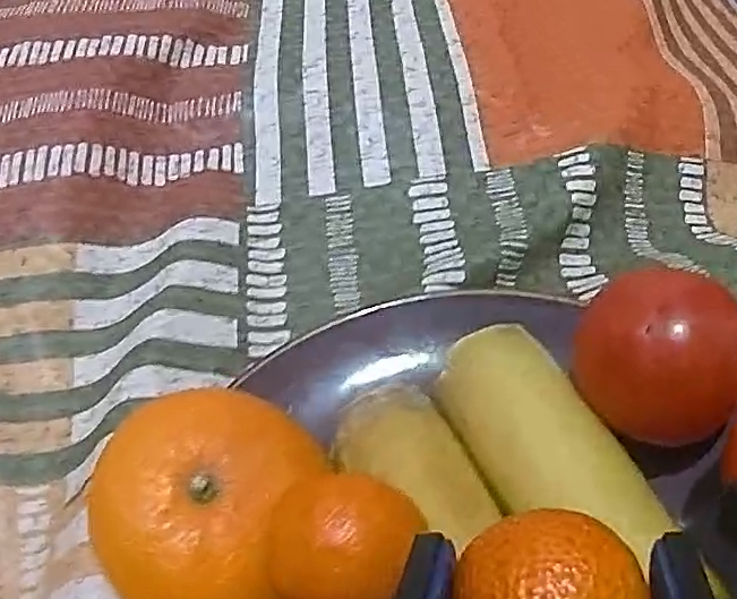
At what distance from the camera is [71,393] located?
24.6cm

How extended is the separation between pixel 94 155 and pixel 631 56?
26.2 centimetres

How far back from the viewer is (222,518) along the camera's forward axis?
0.488 feet

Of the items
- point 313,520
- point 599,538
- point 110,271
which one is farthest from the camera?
point 110,271

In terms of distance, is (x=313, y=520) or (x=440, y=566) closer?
(x=440, y=566)

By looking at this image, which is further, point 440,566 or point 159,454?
point 159,454

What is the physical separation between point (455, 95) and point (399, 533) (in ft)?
0.763

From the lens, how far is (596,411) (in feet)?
0.570

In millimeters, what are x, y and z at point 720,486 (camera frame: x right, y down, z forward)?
(95, 51, 168)

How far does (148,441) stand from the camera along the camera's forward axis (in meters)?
0.158

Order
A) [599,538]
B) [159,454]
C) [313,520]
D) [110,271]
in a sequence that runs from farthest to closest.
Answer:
1. [110,271]
2. [159,454]
3. [313,520]
4. [599,538]

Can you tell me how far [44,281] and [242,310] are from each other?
88mm

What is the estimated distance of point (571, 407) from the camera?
0.173 m

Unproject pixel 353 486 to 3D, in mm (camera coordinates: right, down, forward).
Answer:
(-4, 37, 136)

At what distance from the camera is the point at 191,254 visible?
0.269m

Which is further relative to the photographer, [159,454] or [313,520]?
[159,454]

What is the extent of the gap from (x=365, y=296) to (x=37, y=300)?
0.135 m

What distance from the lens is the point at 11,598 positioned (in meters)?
0.198

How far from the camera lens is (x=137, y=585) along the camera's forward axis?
5.78 inches

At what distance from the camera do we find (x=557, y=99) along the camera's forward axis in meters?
0.307

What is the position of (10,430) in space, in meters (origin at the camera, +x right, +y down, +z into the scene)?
(-0.137, 0.043, 0.233)

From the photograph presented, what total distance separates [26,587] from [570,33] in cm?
34.7

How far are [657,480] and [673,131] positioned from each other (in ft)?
0.638
